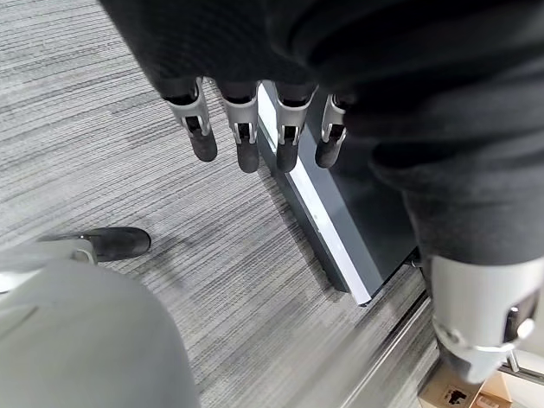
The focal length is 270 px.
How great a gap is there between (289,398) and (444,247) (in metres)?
0.72

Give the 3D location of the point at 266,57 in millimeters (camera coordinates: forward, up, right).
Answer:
(72, 37, -1)

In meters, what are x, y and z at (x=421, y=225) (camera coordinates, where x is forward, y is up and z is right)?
(0.065, -0.005, 0.036)

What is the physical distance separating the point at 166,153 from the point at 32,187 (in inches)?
8.95

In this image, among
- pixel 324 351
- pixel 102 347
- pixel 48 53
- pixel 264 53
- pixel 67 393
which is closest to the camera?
pixel 264 53

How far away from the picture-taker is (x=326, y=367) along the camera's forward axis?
67.3 cm

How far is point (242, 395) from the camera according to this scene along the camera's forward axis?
22.66 inches

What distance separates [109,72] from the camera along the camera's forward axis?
540 mm

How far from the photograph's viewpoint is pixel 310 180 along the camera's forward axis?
557 millimetres

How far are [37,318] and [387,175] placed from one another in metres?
0.20

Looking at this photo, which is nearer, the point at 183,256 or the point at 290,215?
the point at 183,256

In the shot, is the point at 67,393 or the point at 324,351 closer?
the point at 67,393

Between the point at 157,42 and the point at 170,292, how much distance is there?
21.61 inches

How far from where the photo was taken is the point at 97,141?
51.9cm

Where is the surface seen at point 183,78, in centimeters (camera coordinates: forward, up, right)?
(9.1, 4.1, -2.8)

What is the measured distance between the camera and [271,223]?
0.65 metres

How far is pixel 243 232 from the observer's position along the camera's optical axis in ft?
2.03

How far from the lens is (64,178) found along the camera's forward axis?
1.616 ft

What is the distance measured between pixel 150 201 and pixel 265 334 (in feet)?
1.27

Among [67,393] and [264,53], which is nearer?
[264,53]

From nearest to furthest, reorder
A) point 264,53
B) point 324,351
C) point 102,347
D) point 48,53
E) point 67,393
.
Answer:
1. point 264,53
2. point 67,393
3. point 102,347
4. point 48,53
5. point 324,351

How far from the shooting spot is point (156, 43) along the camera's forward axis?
0.07 meters

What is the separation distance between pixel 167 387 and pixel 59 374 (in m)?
0.05
